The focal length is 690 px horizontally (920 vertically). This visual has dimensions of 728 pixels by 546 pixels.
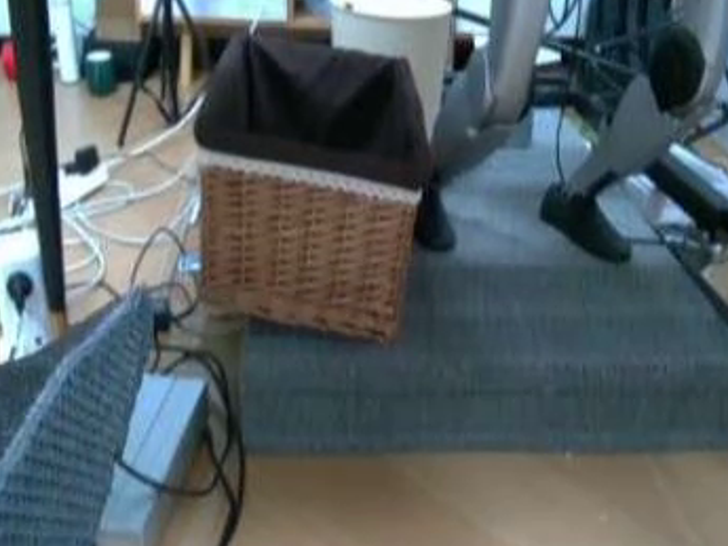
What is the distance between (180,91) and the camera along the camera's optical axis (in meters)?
2.24

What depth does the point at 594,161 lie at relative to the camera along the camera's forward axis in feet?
4.00

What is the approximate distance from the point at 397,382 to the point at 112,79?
5.437 feet

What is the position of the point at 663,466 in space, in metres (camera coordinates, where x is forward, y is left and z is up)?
(1.006, -0.451, -0.218)

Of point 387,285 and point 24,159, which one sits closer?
point 387,285

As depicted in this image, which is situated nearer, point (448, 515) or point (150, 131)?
point (448, 515)

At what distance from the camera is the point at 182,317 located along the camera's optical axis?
1245mm

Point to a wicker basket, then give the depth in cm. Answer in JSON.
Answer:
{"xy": [313, 213], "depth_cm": 93.2}

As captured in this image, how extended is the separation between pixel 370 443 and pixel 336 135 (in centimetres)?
48.9

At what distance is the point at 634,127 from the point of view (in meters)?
1.13

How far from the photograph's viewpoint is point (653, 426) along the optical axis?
3.336ft

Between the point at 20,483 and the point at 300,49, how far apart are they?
4.034 feet

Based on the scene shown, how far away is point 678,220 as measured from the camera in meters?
1.43

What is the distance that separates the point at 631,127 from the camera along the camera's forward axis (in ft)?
3.70

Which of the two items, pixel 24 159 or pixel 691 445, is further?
pixel 24 159

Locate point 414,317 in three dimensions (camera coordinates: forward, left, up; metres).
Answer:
(1.060, -0.080, -0.050)

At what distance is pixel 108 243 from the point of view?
1473 millimetres

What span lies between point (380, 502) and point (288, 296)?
0.26 meters
